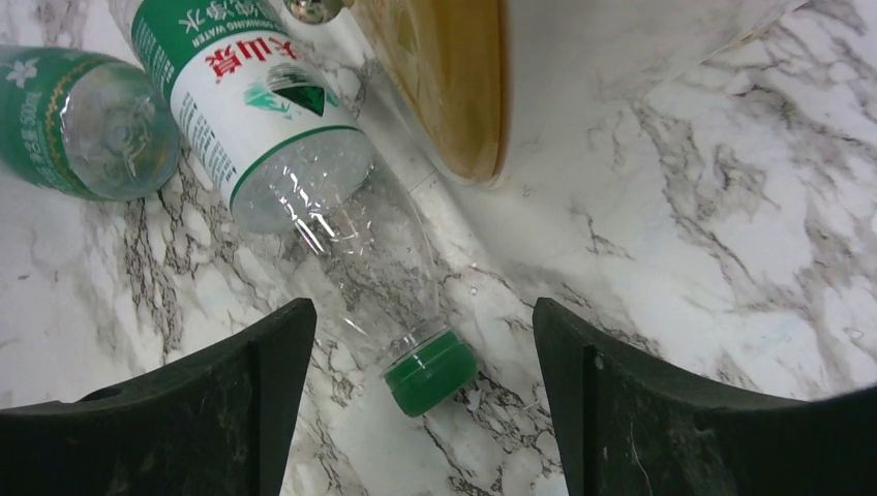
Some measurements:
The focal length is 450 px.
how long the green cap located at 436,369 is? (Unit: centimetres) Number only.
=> 3.1
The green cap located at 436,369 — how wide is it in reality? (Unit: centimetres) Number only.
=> 1.9
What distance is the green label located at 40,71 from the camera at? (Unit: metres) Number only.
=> 0.172
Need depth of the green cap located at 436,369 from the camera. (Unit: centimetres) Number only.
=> 15.0
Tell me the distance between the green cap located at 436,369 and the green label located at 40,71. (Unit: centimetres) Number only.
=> 19.0
